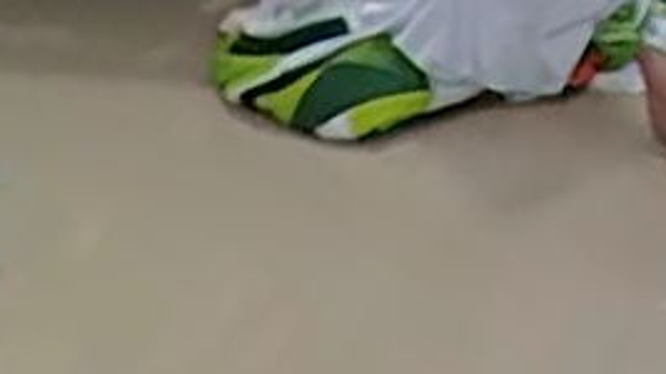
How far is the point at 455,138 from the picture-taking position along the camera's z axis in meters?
1.72

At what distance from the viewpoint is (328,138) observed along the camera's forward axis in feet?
5.69

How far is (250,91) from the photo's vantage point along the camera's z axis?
1754 millimetres

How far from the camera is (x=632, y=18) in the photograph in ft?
6.39

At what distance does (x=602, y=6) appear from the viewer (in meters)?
1.91

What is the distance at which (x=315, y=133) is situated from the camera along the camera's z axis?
68.61 inches

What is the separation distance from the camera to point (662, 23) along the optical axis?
1970mm

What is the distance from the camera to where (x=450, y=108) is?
5.675 ft

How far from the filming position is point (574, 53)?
176.0 cm
